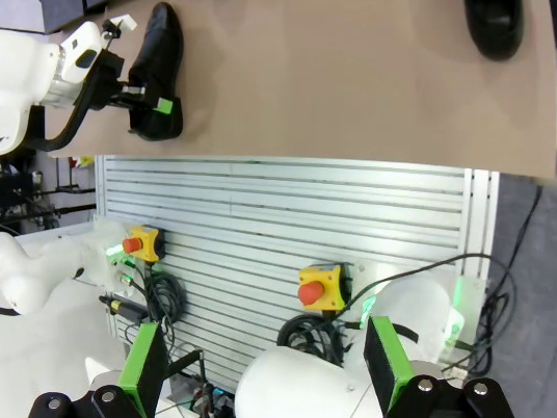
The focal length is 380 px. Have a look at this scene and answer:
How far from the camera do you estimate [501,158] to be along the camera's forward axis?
1.398 ft

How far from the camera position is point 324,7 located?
0.51 m

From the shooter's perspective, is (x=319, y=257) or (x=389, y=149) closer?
(x=389, y=149)

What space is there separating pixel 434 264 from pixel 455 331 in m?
0.12

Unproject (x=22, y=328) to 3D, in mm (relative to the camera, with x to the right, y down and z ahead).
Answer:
(-1336, 617, 1585)

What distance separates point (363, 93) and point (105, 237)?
30.29 inches

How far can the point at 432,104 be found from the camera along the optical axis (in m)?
0.46

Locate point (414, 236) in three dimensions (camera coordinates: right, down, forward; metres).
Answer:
(0.237, 0.047, 0.629)

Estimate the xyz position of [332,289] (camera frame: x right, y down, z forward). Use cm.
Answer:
(9.6, 14.3, 65.8)

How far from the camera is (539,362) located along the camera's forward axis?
1127 mm

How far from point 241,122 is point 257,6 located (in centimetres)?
20.0

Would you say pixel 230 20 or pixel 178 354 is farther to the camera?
pixel 178 354

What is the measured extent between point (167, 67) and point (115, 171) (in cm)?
49.3

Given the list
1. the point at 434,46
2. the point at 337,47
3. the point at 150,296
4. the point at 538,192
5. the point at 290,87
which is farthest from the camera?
the point at 538,192

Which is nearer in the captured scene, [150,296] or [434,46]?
[434,46]

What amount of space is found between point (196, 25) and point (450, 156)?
0.49 metres

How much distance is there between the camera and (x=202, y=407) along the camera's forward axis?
83.8 cm

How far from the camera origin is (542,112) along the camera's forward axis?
38.6cm

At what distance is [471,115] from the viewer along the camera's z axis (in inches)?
17.24

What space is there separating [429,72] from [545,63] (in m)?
0.16

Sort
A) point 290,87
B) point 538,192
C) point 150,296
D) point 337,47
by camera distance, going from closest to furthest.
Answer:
point 337,47, point 290,87, point 150,296, point 538,192

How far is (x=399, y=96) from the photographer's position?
482mm

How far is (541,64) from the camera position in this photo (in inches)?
14.78
